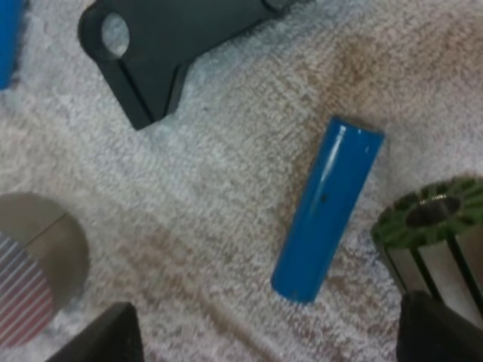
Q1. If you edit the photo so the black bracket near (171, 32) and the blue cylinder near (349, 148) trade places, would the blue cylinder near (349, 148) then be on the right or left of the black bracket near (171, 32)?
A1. left

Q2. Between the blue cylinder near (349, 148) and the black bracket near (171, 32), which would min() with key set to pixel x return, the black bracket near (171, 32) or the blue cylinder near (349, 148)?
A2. the black bracket

